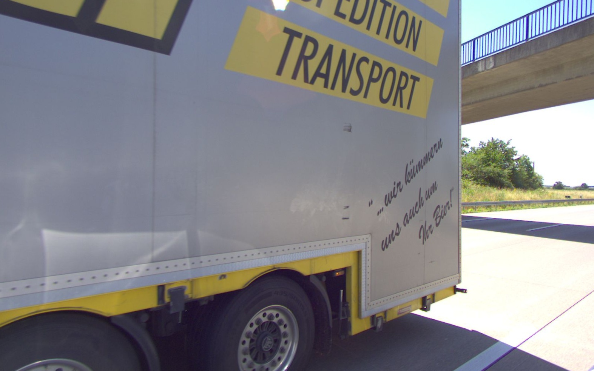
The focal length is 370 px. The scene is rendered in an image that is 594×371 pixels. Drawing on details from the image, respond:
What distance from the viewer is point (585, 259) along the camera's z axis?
8250 mm

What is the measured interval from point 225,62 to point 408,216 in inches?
84.8

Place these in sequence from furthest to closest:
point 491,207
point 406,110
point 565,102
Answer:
point 491,207
point 565,102
point 406,110

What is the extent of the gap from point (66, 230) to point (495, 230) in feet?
48.8

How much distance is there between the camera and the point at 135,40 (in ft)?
6.00

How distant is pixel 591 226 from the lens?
15.8 meters

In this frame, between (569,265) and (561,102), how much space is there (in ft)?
41.2

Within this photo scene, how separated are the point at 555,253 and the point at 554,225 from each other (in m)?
8.79

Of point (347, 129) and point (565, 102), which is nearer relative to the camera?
point (347, 129)

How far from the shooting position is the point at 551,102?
17.0 metres

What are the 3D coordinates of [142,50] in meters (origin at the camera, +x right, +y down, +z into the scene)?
(-0.77, -0.64, 1.86)

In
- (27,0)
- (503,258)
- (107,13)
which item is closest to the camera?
(27,0)

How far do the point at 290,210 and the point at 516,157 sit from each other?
6469 centimetres

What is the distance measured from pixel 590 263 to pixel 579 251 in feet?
6.25

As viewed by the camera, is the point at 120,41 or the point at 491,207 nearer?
the point at 120,41

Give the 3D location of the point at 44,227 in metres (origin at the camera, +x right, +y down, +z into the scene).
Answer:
(-1.08, 0.17, 1.59)

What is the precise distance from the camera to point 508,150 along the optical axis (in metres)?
56.6

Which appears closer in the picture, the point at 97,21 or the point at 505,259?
the point at 97,21

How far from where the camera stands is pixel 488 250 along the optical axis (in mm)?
9226

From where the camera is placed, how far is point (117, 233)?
1779 millimetres

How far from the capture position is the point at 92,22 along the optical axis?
172cm

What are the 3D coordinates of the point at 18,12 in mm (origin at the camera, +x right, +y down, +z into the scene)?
(-1138, -681, 1530)

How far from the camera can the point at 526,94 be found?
1576 centimetres
